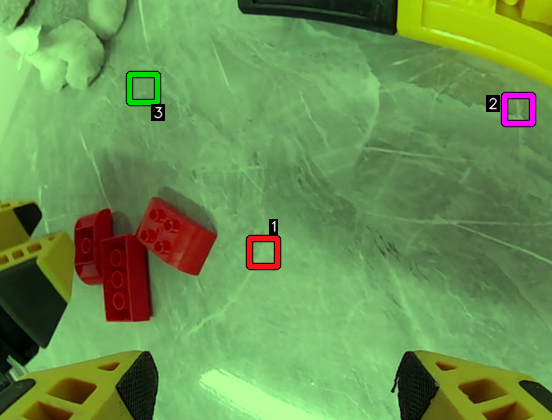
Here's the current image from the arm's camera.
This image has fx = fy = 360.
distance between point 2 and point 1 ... 18.6 centimeters
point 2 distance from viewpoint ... 17.2 centimeters
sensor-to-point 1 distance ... 22.4 centimeters
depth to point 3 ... 30.1 centimeters
